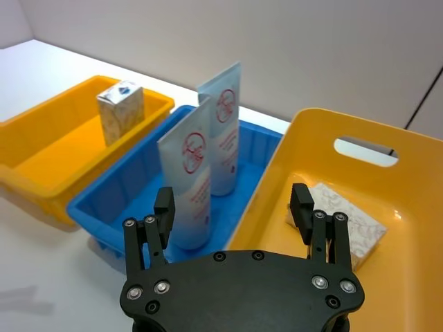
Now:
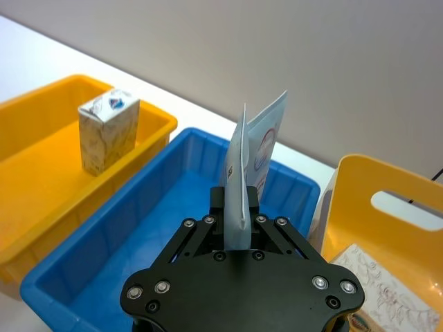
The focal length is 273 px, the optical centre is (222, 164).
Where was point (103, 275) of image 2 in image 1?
[124, 215]
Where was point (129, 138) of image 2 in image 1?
[138, 118]
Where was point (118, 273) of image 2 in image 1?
[134, 214]
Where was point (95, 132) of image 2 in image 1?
[110, 113]
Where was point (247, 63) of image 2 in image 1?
[230, 49]
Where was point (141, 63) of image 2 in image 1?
[147, 61]
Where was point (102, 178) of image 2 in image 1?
[116, 144]
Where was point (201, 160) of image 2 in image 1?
hidden
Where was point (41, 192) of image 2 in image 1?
[76, 165]
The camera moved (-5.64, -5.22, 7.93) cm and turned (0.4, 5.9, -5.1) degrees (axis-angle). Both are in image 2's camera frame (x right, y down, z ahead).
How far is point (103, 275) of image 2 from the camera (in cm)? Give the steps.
Same point in image 1: (124, 215)
Lens distortion: small
With the camera's turn undone = (124, 215) rotated by (-0.4, -5.9, 5.1) degrees = (86, 209)
Parallax in y = 209 - 275 = -66 px
Pixels from centre = 209 - 164 = 45 px
Depth = (focal length · move down - pixels from centre · move ahead) / parallax = (273 · (-5.22) - 45 · 7.93) / (-66) = (-1425.06 - 356.85) / (-66) = -1781.91 / (-66) = 27.0 cm
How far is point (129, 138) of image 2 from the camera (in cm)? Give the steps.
Same point in image 1: (138, 118)
Lens distortion: small
With the camera's turn undone = (138, 118) rotated by (-0.4, -5.9, 5.1) degrees = (111, 109)
Parallax in y = 109 - 138 = -29 px
Pixels from centre = 109 - 164 = -55 px
Depth = (focal length · move down - pixels from centre · move ahead) / parallax = (273 · (-5.22) - (-55) · 7.93) / (-29) = (-1425.06 - (-436.15)) / (-29) = -988.91 / (-29) = 34.1 cm
